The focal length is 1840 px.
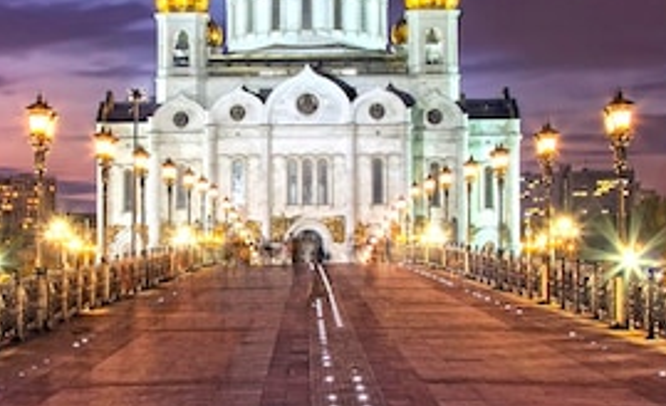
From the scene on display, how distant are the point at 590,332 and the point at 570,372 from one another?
306 inches

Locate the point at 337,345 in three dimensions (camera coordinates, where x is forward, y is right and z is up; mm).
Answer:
(27515, 69, -2117)

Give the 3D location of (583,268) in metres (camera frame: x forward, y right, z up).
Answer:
(37.62, 5.03, -1.32)

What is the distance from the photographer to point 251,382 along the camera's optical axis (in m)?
21.5

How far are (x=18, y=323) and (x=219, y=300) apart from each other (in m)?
14.8

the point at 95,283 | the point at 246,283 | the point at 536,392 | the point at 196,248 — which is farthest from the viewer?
the point at 196,248

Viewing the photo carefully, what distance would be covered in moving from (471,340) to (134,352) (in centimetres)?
561

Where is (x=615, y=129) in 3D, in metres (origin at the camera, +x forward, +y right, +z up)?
(37.24, 5.63, 1.46)

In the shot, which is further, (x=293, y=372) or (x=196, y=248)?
(x=196, y=248)

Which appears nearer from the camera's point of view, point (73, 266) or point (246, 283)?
point (73, 266)

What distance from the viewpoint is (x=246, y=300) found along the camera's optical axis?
140 feet

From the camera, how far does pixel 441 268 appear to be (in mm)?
68748

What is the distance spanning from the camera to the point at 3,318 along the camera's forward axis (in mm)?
27221

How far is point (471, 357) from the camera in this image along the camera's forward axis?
82.7 feet

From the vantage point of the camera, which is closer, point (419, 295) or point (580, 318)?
point (580, 318)

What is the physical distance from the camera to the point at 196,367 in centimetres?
2357

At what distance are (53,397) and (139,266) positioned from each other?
1110 inches

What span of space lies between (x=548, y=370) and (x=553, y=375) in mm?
739

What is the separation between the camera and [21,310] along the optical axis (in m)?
28.3

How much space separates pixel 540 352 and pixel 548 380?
169 inches

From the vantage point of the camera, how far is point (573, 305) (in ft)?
124

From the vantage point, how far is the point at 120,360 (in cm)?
2470

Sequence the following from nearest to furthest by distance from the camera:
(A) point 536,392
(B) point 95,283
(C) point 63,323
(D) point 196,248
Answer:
(A) point 536,392, (C) point 63,323, (B) point 95,283, (D) point 196,248
